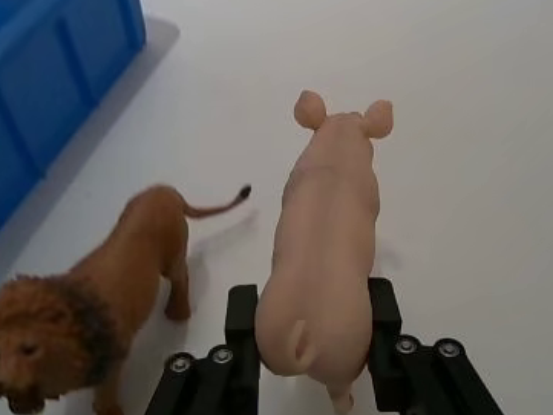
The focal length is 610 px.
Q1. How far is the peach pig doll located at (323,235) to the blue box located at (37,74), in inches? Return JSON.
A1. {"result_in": 5.9}

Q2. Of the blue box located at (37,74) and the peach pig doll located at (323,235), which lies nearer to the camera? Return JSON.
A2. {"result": "peach pig doll"}

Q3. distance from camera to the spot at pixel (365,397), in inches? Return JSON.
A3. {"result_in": 8.2}

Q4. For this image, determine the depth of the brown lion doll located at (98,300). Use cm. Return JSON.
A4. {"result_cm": 16.8}

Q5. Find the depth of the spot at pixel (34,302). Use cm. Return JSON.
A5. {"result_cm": 15.2}

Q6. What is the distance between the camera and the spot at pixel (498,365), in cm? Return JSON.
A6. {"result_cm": 21.5}

